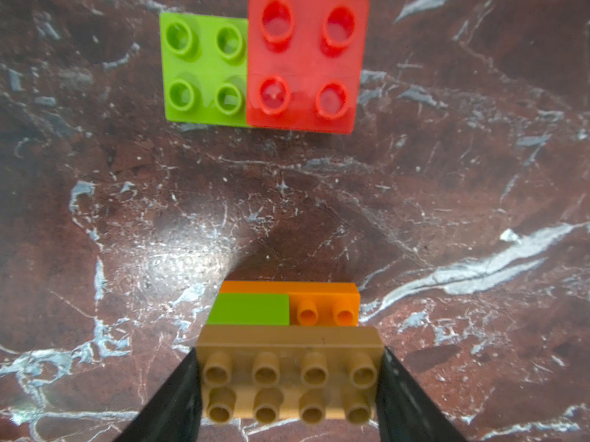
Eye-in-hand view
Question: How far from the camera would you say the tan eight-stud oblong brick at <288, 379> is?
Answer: around 86 mm

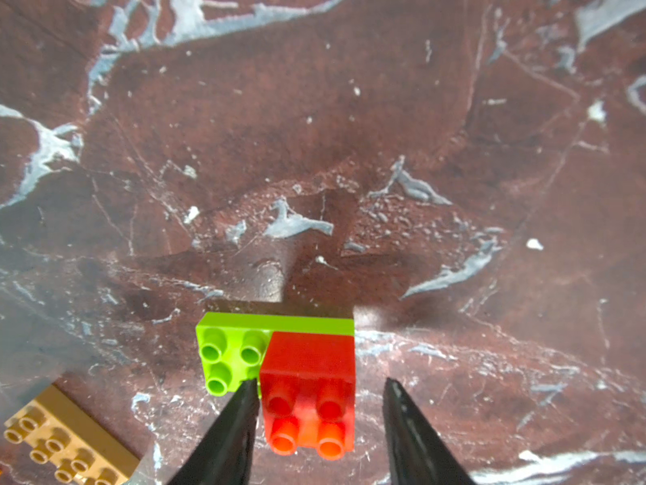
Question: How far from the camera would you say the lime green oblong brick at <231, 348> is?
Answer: around 106 mm

